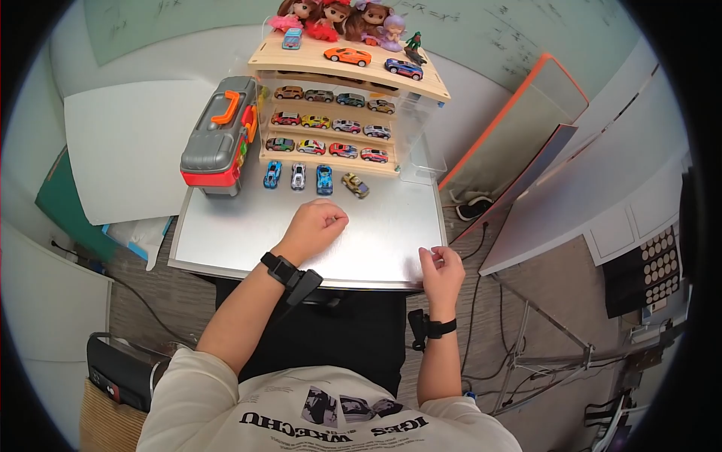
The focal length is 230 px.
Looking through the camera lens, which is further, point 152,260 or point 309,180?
point 152,260

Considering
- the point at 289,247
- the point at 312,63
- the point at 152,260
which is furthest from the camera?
the point at 152,260

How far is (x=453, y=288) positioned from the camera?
390 millimetres

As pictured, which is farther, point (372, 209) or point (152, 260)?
point (152, 260)

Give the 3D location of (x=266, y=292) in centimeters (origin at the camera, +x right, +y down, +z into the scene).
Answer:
(-12.6, 10.4, 34.0)

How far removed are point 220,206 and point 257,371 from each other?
0.35 meters

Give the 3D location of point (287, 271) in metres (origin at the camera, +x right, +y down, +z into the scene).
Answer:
(-0.091, 0.071, 0.349)

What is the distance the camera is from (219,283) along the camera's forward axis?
0.54 metres

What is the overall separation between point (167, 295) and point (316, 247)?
1062 mm

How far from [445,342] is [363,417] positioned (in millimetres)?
210

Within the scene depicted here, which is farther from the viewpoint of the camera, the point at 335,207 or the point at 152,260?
the point at 152,260

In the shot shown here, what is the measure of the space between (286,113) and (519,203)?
6.211 ft

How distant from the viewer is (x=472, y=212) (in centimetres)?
139.8

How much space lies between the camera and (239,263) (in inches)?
15.42

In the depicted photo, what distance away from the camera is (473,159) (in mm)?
994

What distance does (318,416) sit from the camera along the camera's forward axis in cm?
23.4

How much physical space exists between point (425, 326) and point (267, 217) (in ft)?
1.25

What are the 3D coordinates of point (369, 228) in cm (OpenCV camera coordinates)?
(4.8, 0.4, 47.4)

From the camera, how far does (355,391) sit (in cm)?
31.3

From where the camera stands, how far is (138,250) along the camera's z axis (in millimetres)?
920

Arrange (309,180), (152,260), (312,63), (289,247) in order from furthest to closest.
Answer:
(152,260), (309,180), (289,247), (312,63)

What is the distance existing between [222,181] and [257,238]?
129 millimetres

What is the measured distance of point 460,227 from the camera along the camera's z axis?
1.40 metres
